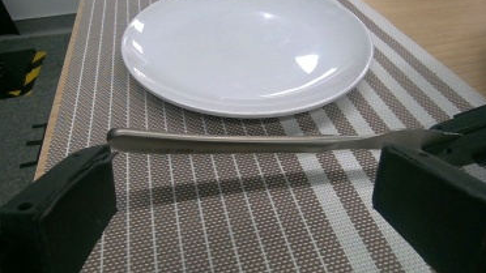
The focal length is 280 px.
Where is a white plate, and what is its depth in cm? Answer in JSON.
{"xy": [244, 50], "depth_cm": 24.0}
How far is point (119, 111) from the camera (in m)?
0.202
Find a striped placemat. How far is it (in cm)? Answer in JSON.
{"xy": [234, 224], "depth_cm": 14.5}
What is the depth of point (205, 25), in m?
0.267
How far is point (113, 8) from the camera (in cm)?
31.1
